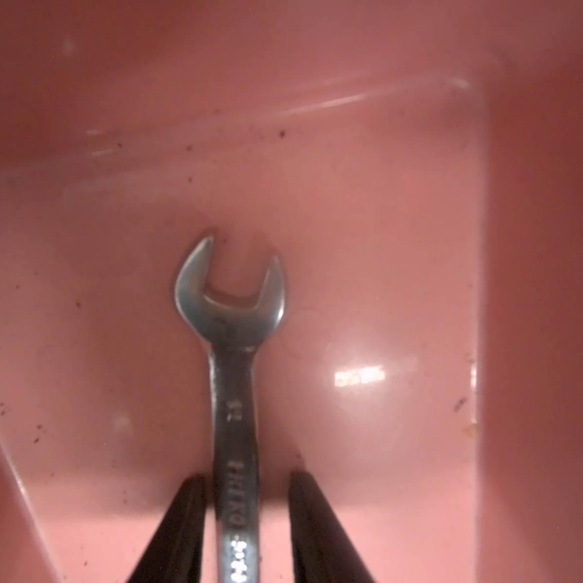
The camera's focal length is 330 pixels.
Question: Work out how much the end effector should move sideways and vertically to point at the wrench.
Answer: In the wrist camera view, aligning the jaws with the wrench takes a move of 5 mm left and 46 mm up.

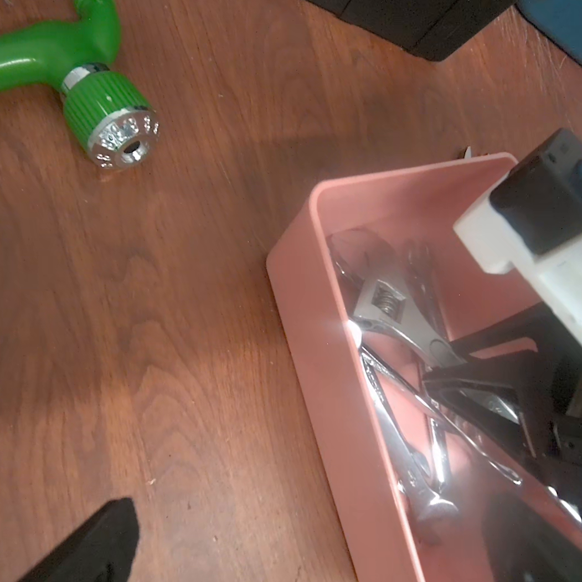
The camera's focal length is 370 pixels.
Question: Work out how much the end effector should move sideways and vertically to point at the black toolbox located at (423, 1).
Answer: In the wrist camera view, aligning the jaws with the black toolbox takes a move of 78 mm right and 141 mm up.

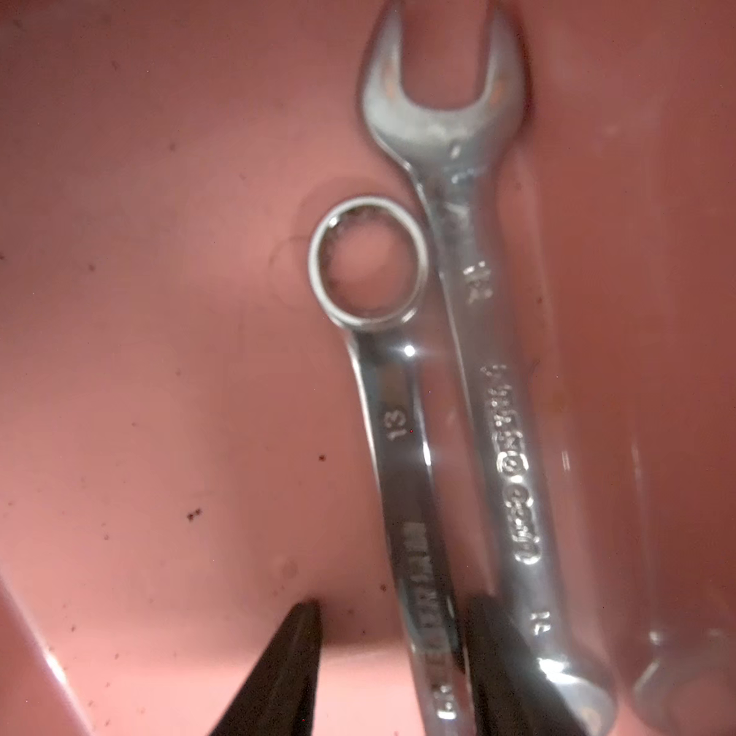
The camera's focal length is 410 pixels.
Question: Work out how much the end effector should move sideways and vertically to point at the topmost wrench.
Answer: In the wrist camera view, aligning the jaws with the topmost wrench takes a move of 8 mm right and 88 mm up.

